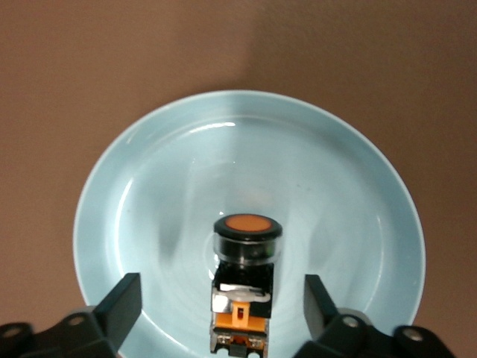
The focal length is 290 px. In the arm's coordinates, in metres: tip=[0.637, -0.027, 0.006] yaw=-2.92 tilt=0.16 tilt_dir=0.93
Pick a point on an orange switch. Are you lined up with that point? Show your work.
Orange switch: at (242, 291)
Where the gripper would land: (222, 291)
Gap right in the image ≈ 0.014 m
Gap up in the image ≈ 0.017 m
Image right, in the arm's axes = (cos(yaw), sin(yaw)) = (cos(-2.92), sin(-2.92)) = (-0.976, -0.220)
Image up, in the arm's axes = (-sin(yaw), cos(yaw)) = (0.220, -0.976)
Move = gap right × image right + gap up × image up = 0.014 × (-0.976, -0.220) + 0.017 × (0.220, -0.976) = (-0.010, -0.020) m
Target = tip + move = (0.637, -0.027) + (-0.010, -0.020) = (0.627, -0.047) m
Length of the move = √((-0.010)² + (-0.020)²) = 0.022 m
Lined up (within 0.02 m)? 0.022 ≥ 0.02, so no
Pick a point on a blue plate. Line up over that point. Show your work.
Blue plate: at (149, 194)
Where the gripper would land: (222, 291)
Gap right in the image ≈ -0.041 m
Gap up in the image ≈ 0.056 m
Image right, in the arm's axes = (cos(yaw), sin(yaw)) = (cos(-2.92), sin(-2.92)) = (-0.976, -0.220)
Image up, in the arm's axes = (-sin(yaw), cos(yaw)) = (0.220, -0.976)
Move = gap right × image right + gap up × image up = -0.041 × (-0.976, -0.220) + 0.056 × (0.220, -0.976) = (0.052, -0.046) m
Target = tip + move = (0.637, -0.027) + (0.052, -0.046) = (0.689, -0.073) m
Length of the move = √(0.052² + (-0.046)²) = 0.069 m
Lined up already (within 0.02 m)? 0.069 ≥ 0.02, so no
